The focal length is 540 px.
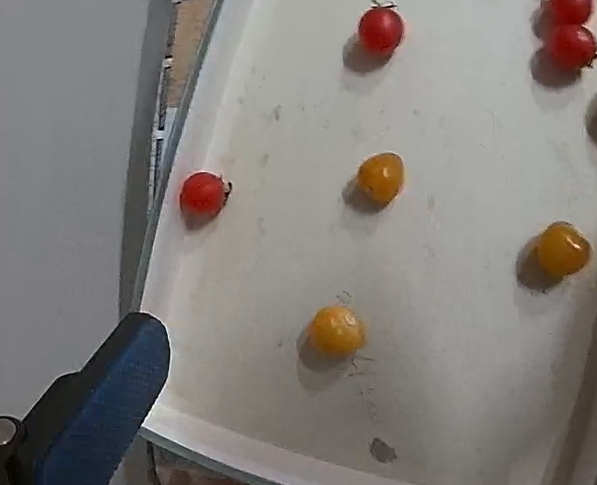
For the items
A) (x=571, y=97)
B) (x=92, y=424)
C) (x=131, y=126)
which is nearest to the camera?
(x=92, y=424)

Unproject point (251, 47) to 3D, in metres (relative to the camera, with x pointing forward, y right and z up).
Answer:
(0.261, -0.026, 0.098)

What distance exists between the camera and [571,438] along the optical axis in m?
0.21

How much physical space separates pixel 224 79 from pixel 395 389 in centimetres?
17.0

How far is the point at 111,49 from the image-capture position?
3.135ft

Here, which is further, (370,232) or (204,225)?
(204,225)

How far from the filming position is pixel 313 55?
0.25 meters

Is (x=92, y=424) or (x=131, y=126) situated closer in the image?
(x=92, y=424)

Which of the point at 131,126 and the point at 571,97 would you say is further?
the point at 131,126

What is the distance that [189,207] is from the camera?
0.816ft

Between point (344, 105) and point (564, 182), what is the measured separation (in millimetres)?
108

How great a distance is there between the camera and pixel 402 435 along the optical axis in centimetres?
23.2

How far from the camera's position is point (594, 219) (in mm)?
213

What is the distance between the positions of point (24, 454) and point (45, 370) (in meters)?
1.05

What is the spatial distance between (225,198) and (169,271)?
4.6 cm

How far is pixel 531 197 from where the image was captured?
8.71 inches

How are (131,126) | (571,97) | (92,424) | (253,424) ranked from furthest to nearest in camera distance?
(131,126)
(253,424)
(571,97)
(92,424)

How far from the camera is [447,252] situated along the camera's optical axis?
0.23 meters

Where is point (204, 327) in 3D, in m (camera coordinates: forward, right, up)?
(0.261, -0.047, -0.042)

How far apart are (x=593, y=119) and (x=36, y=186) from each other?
3.363ft

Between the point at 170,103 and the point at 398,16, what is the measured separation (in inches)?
5.00

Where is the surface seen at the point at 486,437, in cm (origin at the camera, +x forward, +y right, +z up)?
(22.2, 8.1, -9.1)

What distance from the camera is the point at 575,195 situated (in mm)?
216
